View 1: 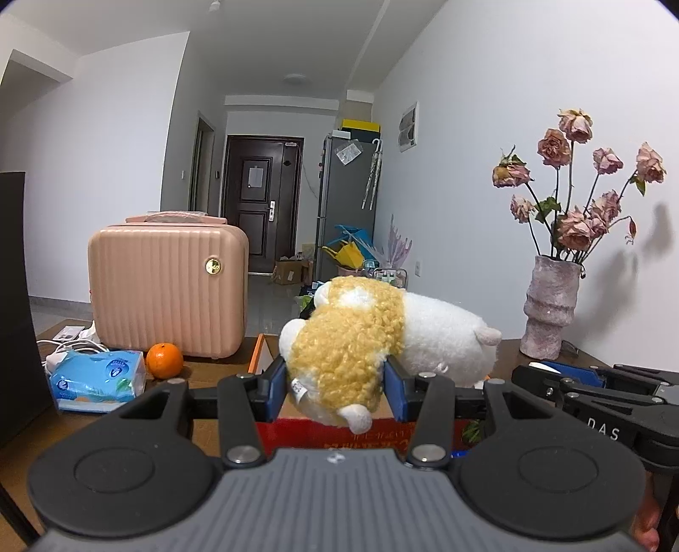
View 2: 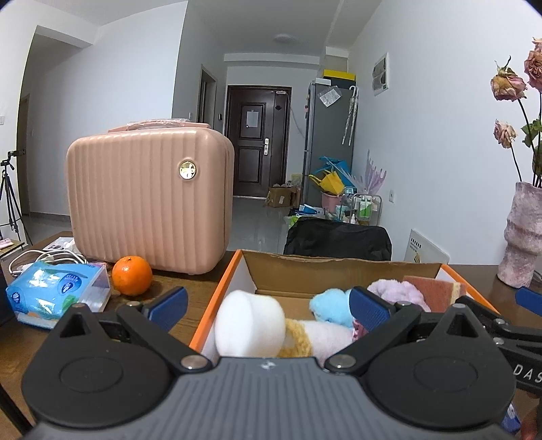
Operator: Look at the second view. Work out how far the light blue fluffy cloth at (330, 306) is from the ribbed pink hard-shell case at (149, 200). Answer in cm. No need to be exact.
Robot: In the real scene, the light blue fluffy cloth at (330, 306) and the ribbed pink hard-shell case at (149, 200) are separated by 29cm, point to point.
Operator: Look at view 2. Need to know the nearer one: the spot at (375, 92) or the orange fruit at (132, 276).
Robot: In the depth comparison of the spot at (375, 92) and the orange fruit at (132, 276), the closer one is the orange fruit at (132, 276).
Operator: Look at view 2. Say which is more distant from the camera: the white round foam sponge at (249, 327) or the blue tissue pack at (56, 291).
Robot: From the camera's viewpoint, the farther of the white round foam sponge at (249, 327) and the blue tissue pack at (56, 291) is the blue tissue pack.
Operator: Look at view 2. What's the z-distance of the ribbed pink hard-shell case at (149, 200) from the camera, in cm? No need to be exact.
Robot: The range from the camera to the ribbed pink hard-shell case at (149, 200) is 35cm.
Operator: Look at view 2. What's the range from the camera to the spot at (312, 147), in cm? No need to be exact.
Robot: Relative to the camera, the spot at (312, 147) sits at a depth of 275cm.
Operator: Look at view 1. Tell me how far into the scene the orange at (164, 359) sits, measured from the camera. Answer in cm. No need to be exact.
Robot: Measured from the camera, the orange at (164, 359) is 43cm away.
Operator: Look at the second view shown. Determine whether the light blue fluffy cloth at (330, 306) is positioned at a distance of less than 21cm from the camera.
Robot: No.
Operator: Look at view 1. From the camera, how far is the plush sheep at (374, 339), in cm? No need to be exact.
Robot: The plush sheep at (374, 339) is at a depth of 14cm.
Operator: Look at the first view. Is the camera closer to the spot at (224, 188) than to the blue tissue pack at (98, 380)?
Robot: No.
